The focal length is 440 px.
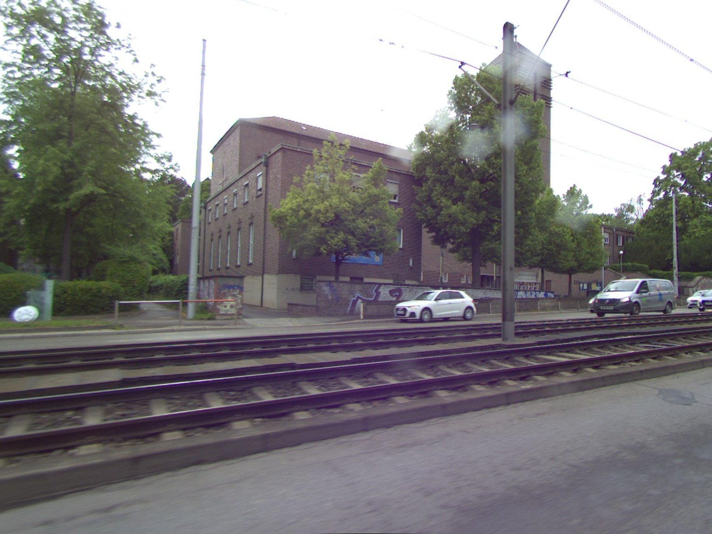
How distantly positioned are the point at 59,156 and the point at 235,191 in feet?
53.5

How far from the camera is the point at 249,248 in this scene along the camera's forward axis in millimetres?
31477

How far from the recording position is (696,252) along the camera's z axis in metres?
50.6

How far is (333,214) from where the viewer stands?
23.5 meters

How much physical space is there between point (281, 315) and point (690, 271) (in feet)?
171

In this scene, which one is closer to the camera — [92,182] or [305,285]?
[92,182]

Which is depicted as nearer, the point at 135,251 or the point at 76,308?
the point at 76,308

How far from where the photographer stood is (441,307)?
64.1 feet

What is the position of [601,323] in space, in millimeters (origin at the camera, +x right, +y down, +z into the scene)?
(7916, 1760, 13839)

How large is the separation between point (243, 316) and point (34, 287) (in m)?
7.54

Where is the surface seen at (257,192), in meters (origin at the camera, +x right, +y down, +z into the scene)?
(-6.69, -4.88, 30.14)

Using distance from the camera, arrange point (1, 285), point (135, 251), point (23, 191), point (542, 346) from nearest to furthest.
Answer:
point (542, 346), point (1, 285), point (23, 191), point (135, 251)

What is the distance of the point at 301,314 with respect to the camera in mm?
20710

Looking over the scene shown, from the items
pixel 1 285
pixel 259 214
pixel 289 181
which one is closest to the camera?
pixel 1 285

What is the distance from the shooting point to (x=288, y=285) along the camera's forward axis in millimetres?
26846

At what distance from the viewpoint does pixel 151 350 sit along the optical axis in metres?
8.82

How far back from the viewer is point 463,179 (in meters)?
27.8

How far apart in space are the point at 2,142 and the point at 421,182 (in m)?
22.5

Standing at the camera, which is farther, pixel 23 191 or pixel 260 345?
pixel 23 191

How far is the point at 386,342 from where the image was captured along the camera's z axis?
31.8ft

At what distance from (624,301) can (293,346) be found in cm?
1881

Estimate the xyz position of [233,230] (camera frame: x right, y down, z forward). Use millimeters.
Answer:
(-9668, -2757, 34997)

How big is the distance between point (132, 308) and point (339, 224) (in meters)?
10.4
